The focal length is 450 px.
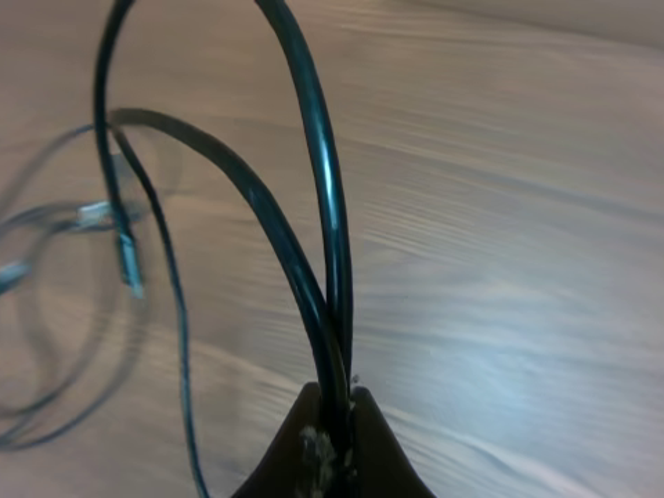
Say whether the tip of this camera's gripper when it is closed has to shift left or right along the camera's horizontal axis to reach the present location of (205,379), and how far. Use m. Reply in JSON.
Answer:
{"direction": "left", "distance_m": 0.102}

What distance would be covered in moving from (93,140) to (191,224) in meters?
0.145

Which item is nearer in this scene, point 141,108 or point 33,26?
point 141,108

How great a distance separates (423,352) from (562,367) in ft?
0.339

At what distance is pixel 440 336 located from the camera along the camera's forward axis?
1.145 ft

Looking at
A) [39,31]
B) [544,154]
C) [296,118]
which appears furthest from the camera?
[39,31]

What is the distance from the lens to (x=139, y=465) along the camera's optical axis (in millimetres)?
344

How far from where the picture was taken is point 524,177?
38.2 centimetres

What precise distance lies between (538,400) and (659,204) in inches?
7.61

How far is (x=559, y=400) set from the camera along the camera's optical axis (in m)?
0.324

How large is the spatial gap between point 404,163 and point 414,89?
0.080 m

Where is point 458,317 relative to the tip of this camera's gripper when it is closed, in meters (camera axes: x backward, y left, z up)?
(-0.257, -0.099, -0.020)

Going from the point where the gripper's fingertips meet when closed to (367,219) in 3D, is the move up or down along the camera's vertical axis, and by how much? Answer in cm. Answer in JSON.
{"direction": "up", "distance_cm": 6.0}

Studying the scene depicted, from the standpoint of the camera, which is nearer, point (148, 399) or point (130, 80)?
point (148, 399)

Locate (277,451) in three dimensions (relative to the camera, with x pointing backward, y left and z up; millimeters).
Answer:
(-65, 8, -29)

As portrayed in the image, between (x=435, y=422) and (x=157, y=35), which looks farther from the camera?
(x=157, y=35)

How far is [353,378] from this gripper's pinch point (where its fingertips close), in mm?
260

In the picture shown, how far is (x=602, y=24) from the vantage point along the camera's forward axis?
0.391 m

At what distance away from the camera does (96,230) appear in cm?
41.3

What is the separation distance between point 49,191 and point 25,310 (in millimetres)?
114

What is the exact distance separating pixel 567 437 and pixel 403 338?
13.6 centimetres

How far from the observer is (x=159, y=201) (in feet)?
1.361

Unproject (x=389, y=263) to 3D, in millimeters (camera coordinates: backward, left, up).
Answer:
(-372, -48, -12)

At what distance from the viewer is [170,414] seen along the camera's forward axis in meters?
0.354

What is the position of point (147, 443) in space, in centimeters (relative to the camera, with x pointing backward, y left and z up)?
(-34.9, 14.3, -15.1)

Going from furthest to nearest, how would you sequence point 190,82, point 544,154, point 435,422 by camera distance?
1. point 190,82
2. point 544,154
3. point 435,422

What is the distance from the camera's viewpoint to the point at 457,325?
0.350 metres
